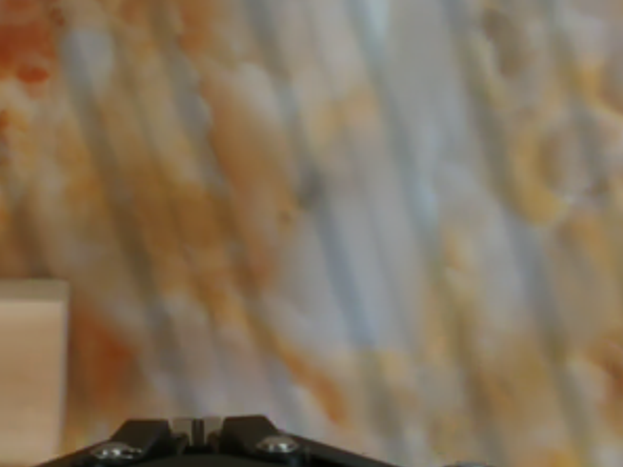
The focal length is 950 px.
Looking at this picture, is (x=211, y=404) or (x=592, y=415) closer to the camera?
(x=211, y=404)

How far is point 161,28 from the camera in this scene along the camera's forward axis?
0.382 metres

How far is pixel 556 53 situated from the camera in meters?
0.421

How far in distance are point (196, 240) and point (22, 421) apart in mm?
104

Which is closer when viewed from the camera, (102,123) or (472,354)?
(102,123)

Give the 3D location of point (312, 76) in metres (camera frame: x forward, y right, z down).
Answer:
(0.398, 0.001, -0.066)

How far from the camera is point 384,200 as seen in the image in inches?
16.20

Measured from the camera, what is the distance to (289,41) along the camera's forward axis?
394 mm

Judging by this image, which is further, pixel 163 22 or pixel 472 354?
pixel 472 354

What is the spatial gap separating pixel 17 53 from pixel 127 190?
0.232 feet

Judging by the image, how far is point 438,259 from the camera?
0.420 metres

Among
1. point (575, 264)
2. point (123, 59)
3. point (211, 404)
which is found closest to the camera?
point (123, 59)

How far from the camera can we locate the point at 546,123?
0.424m

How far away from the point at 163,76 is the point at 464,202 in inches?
5.52

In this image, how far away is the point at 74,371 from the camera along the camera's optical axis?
1.279ft

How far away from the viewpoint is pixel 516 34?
1.364 ft

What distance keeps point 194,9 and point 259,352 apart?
0.147 m

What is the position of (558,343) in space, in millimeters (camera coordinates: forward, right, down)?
(437, 108, 48)

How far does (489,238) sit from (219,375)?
131mm

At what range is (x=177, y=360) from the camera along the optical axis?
0.399 metres

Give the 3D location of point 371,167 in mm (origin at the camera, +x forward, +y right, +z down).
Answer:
(409, 25, -28)

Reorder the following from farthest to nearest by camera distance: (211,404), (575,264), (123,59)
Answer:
(575,264) → (211,404) → (123,59)

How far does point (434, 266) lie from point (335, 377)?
6.4 cm
